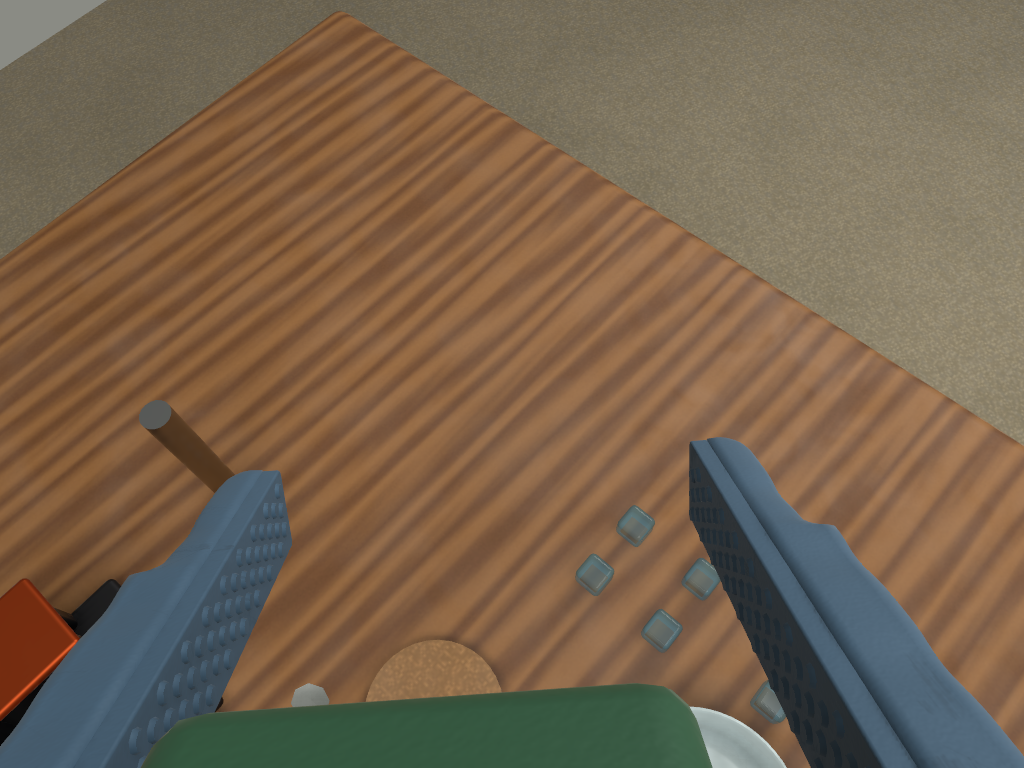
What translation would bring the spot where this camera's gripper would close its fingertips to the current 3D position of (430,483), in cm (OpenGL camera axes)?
(-4.8, -4.3, -37.3)

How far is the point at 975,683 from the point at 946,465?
13.3cm

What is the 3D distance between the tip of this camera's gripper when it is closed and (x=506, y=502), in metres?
0.37

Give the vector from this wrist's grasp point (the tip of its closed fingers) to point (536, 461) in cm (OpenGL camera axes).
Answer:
(2.1, -2.9, -37.7)

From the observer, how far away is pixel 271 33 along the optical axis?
1881 mm

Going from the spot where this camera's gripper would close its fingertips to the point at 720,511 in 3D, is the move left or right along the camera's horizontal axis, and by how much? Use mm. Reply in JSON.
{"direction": "right", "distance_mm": 40}

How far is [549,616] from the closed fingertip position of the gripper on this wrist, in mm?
354

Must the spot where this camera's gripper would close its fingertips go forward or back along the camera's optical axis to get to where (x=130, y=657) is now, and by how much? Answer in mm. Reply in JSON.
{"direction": "back", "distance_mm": 60}

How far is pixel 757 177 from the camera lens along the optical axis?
5.421 feet

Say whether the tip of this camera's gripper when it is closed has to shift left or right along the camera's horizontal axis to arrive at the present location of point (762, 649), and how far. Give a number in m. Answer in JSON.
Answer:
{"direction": "right", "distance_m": 0.041}

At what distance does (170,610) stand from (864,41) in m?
2.03

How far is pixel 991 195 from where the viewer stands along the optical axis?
1614 mm

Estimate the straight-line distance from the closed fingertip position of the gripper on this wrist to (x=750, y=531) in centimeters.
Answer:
5.7

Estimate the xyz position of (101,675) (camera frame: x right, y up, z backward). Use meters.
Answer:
(-0.051, -0.036, -0.103)

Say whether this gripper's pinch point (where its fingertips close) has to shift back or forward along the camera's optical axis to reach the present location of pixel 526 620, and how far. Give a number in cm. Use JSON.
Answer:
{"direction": "forward", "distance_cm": 33.2}

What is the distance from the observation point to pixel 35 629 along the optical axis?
411 millimetres

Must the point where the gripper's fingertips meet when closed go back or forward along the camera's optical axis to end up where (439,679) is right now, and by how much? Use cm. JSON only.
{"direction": "forward", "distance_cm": 31.4}

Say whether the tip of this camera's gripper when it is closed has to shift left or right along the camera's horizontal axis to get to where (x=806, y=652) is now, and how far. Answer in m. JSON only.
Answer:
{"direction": "right", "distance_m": 0.041}

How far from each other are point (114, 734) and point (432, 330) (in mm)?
503

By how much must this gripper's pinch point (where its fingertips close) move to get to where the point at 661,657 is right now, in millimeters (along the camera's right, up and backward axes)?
(92, -138, -320)
